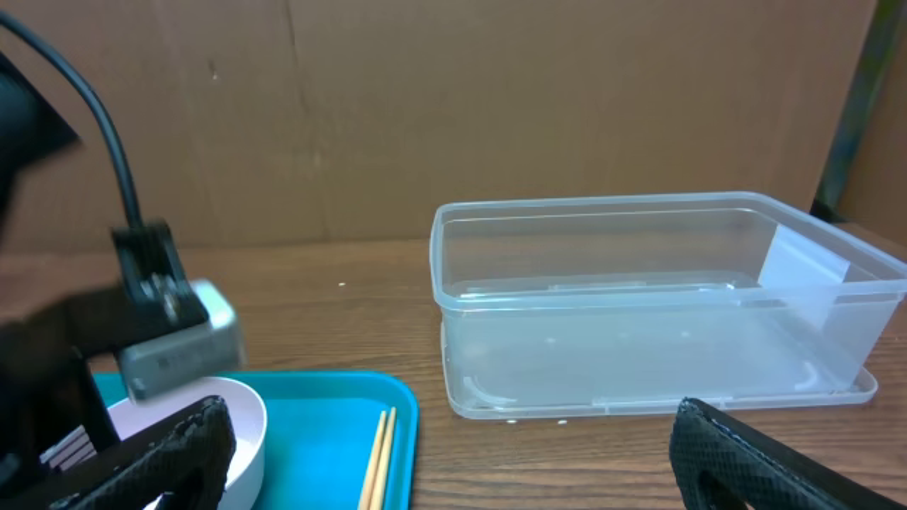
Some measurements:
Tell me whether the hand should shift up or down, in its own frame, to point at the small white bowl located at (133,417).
down
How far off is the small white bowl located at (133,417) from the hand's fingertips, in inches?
11.4
